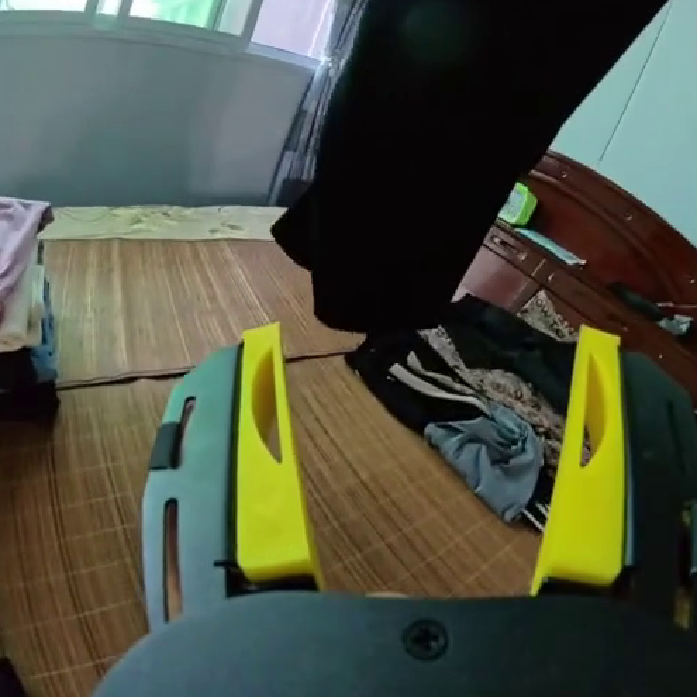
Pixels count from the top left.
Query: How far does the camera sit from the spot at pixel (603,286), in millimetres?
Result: 1036 mm
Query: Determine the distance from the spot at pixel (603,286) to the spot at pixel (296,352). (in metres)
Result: 0.930 m
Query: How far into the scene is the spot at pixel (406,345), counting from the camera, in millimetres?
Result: 926 mm
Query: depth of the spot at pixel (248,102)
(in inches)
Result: 74.7 in
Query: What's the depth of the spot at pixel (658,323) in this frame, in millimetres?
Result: 931 mm
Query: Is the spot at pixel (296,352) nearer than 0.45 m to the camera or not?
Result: no
